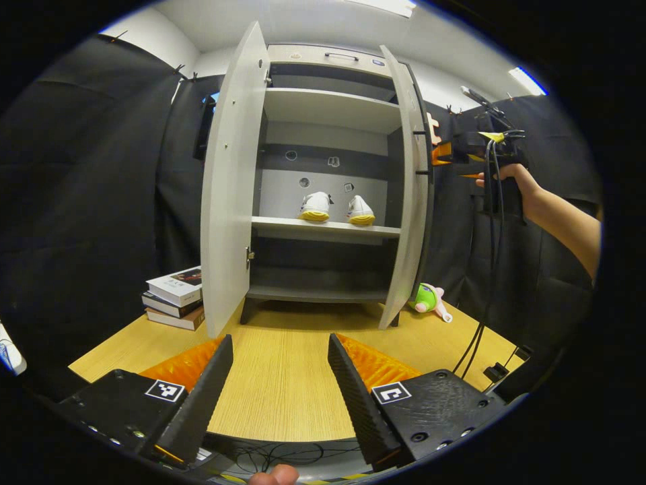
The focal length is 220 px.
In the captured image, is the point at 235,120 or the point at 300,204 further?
the point at 300,204

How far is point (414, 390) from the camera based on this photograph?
0.226 ft

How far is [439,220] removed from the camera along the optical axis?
3.814 feet

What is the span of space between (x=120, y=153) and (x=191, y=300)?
760 mm

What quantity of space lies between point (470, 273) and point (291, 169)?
4.347 ft

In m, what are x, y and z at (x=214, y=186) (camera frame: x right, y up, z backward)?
(-0.145, 0.089, -0.257)

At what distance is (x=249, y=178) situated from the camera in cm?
43.8

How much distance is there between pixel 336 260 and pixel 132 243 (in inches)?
34.94

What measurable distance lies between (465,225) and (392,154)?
0.82 meters

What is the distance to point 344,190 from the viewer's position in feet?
2.63

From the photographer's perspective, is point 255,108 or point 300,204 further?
point 300,204

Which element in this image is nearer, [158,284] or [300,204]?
[158,284]

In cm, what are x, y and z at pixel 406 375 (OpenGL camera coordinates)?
(5.0, -8.2, -9.1)

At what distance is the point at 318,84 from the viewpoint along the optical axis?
0.60 meters

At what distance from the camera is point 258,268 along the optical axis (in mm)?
731

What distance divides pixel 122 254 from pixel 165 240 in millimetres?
263

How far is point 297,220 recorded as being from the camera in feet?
1.78

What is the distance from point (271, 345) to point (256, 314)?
0.17 m

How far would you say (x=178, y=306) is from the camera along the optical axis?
0.44 m

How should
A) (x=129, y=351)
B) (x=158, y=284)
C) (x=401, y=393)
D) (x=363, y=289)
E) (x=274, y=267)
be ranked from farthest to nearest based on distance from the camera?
(x=274, y=267) > (x=363, y=289) > (x=158, y=284) > (x=129, y=351) > (x=401, y=393)

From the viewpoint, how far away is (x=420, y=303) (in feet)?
2.24

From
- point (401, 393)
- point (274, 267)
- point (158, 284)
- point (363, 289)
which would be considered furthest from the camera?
point (274, 267)

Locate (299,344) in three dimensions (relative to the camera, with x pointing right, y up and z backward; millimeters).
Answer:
(-51, -300, -497)
